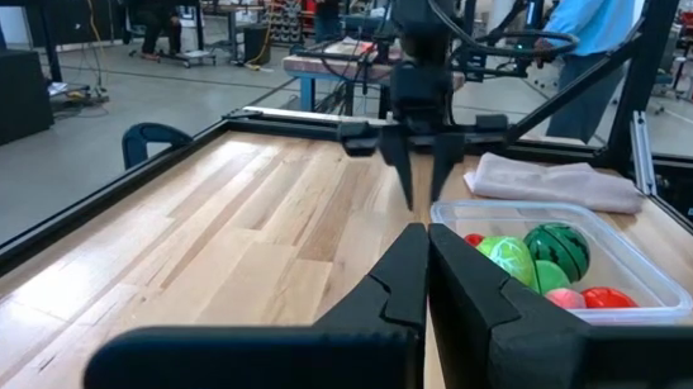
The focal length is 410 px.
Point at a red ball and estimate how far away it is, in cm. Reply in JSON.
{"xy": [602, 297], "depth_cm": 31.1}
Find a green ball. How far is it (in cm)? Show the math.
Pixel: (558, 243)
Endpoints: (533, 230), (588, 265)
Apparent size = √((588 − 533)² + (265 − 230)²) = 65 px
Actual size ≈ 5.6 cm
Depth = focal length × actual size ÷ apparent size = 410 × 5.6 ÷ 65 = 35.3 cm
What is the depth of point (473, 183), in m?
0.614
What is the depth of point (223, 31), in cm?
514.2
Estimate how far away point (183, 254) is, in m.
0.397
